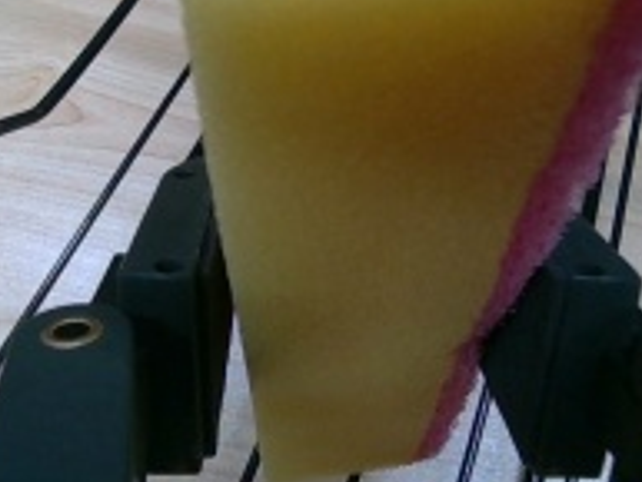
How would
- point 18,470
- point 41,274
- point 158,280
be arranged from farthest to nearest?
point 41,274 → point 158,280 → point 18,470

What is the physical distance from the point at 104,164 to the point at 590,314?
159 millimetres

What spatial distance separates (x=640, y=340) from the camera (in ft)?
0.243

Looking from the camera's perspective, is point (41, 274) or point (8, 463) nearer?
point (8, 463)

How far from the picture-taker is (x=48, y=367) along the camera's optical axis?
0.064m

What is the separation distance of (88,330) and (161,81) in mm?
163

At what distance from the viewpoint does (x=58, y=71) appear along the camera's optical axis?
0.726 ft

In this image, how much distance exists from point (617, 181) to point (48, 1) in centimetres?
19.0

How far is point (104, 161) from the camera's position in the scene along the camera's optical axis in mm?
204

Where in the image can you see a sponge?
[407,108]

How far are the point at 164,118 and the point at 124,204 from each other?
0.032 metres

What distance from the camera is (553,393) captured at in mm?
79

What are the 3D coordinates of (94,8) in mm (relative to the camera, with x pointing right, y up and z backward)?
(-77, 79, -236)

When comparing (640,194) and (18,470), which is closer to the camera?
(18,470)

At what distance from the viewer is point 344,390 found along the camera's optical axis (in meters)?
0.082

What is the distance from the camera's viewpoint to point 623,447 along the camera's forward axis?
0.247ft

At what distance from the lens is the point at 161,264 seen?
0.076 m

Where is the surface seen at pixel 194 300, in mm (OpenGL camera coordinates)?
(-13, -6, -75)
